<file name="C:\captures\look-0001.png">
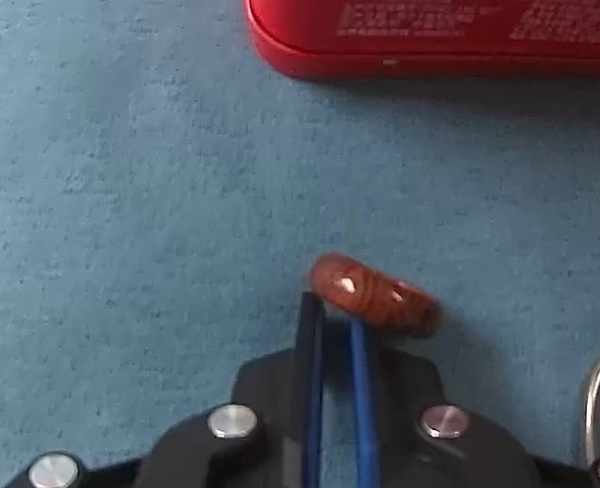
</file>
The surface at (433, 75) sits 14.5 cm from the camera.
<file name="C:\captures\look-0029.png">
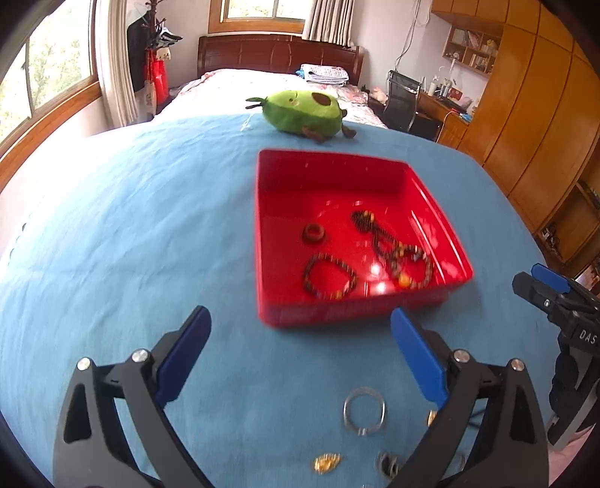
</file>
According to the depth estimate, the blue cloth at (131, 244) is 26.0 cm from the camera.
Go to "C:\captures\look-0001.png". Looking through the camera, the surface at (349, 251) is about 13.4 cm away.
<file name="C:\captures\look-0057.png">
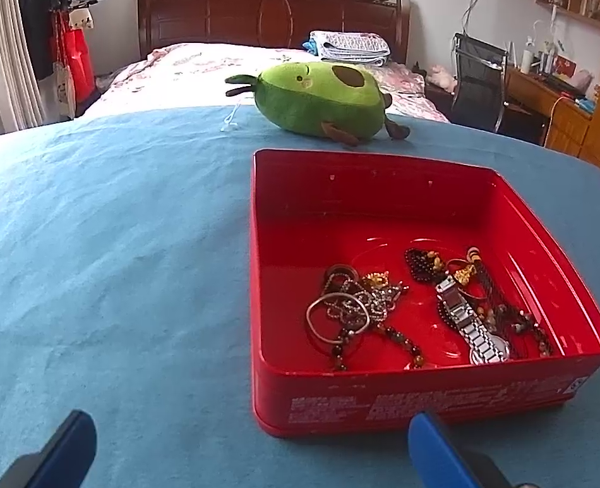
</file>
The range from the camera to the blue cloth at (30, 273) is 29.6 cm.
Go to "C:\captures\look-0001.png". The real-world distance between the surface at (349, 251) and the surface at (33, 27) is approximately 10.5 cm.
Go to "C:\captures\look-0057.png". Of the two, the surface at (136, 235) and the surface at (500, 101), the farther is the surface at (500, 101).
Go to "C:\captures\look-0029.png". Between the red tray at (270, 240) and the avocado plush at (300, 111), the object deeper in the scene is the avocado plush.
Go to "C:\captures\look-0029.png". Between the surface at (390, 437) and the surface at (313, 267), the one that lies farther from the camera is the surface at (313, 267).
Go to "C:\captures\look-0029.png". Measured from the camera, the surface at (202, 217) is 30.5 cm away.
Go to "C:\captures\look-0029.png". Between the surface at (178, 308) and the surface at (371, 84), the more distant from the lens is the surface at (371, 84).
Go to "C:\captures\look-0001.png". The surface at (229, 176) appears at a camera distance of 13.5 cm.
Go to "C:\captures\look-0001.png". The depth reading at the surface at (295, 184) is 13.6 cm.
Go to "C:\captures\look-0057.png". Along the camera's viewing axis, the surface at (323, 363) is 25.2 cm out.
